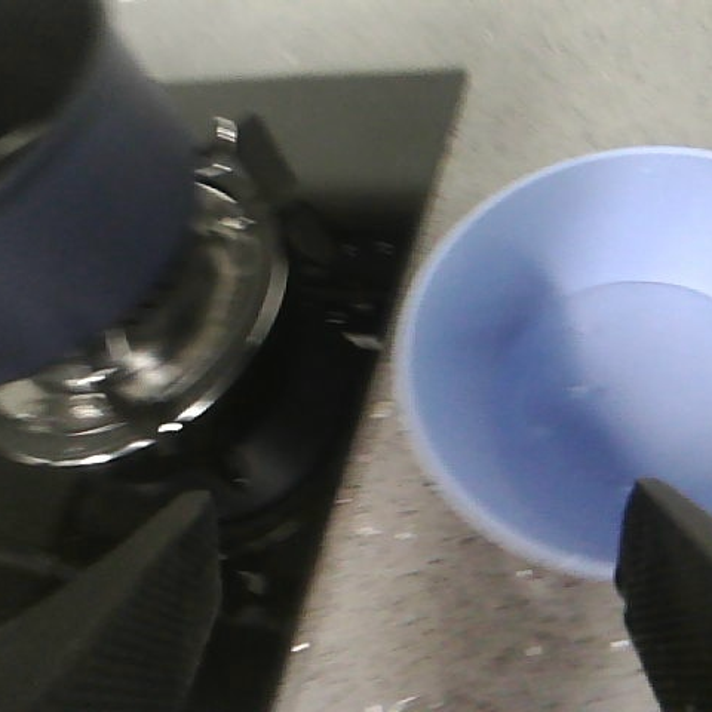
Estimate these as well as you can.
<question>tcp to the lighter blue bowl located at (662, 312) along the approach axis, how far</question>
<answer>16.9 cm ahead.</answer>
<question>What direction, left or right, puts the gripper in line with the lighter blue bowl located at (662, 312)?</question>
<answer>right</answer>
